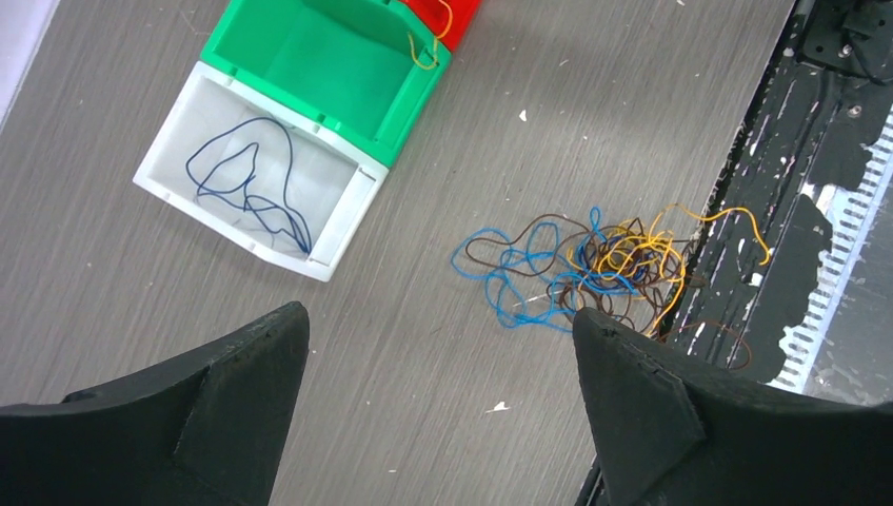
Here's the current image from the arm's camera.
Figure out the length of the white bin at x=336, y=178. Answer: 18.5 cm
